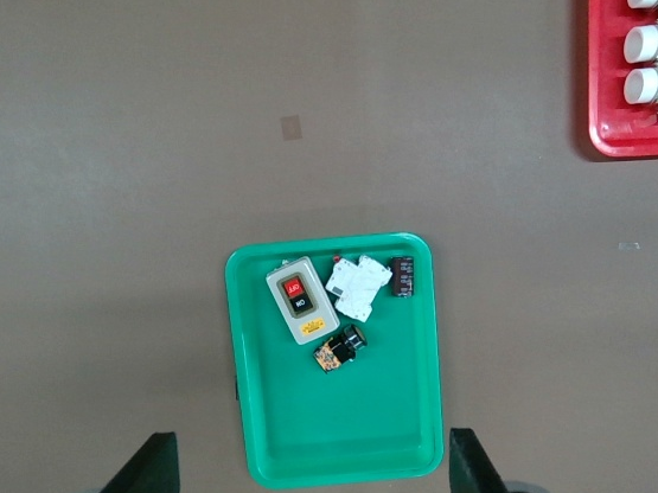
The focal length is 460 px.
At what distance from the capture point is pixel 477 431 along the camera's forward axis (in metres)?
0.626

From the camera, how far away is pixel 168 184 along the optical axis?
0.607 m

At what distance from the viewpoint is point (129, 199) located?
23.99 inches

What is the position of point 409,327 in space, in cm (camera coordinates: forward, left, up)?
(61.3, -10.9, -11.0)

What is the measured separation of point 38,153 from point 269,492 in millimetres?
553

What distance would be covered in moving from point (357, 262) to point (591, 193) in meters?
0.322

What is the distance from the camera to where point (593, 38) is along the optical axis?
0.566 metres

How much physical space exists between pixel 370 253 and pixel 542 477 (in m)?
0.409

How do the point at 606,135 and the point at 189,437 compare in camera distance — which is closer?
the point at 606,135

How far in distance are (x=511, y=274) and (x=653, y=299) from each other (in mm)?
202

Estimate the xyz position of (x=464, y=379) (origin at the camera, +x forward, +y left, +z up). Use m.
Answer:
(0.619, -0.186, -0.184)

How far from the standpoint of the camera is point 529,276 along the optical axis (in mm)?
606

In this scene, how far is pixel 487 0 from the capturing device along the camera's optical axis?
0.579 metres

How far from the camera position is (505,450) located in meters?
0.627

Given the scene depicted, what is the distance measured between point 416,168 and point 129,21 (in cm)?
40.5

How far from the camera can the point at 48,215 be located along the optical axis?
614 millimetres

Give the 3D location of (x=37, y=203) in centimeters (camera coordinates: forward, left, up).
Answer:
(61.3, 38.1, 5.6)

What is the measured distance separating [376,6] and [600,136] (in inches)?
12.96

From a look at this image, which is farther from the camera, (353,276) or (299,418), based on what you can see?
(299,418)

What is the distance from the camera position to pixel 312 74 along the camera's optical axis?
59.1cm
